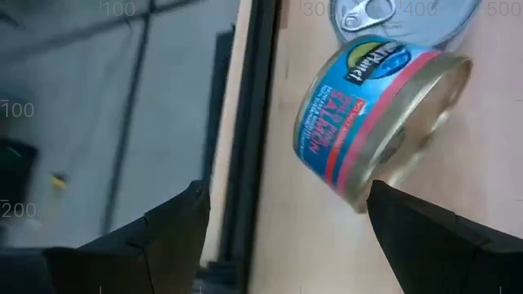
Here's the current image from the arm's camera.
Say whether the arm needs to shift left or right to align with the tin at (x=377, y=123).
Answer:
Right
